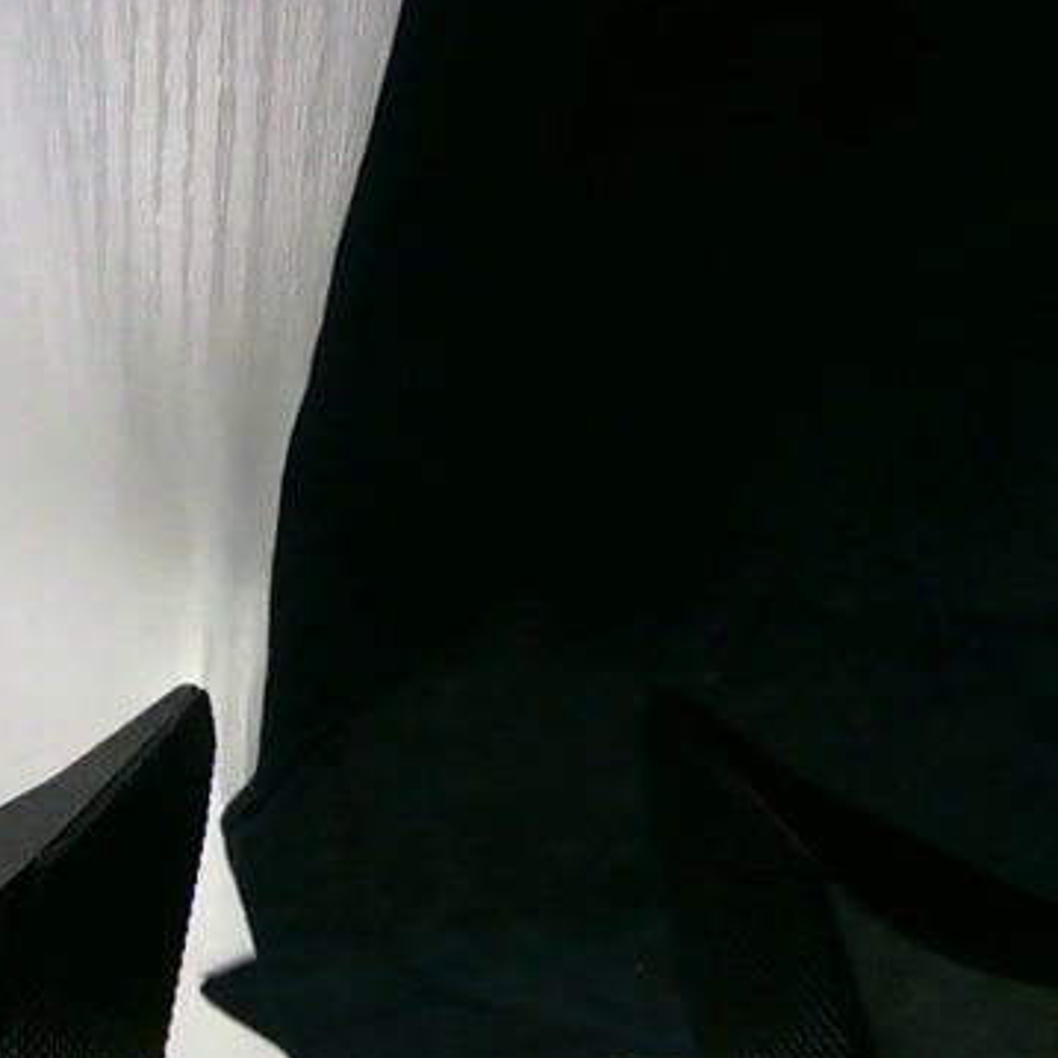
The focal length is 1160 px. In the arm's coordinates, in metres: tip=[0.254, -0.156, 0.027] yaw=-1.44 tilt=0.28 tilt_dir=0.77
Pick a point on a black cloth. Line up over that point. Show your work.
Black cloth: pixel (853, 328)
Spot straight below the gripper: (439, 655)
Error right in the picture ≈ 0.044 m
Error up in the picture ≈ 0.053 m
Picture right, in the arm's axes = (cos(yaw), sin(yaw)) = (cos(-1.44), sin(-1.44)) = (0.130, -0.991)
Picture up, in the arm's axes = (-sin(yaw), cos(yaw)) = (0.991, 0.130)
Move = error right · picture right + error up · picture up = 0.044 · (0.130, -0.991) + 0.053 · (0.991, 0.130) = (0.058, -0.037) m
Goal = tip + move = (0.254, -0.156) + (0.058, -0.037) = (0.312, -0.193) m
Length of the move = √(0.058² + (-0.037)²) = 0.069 m
Lined up to begin with (within 0.02 m)? 0.069 ≥ 0.02, so no
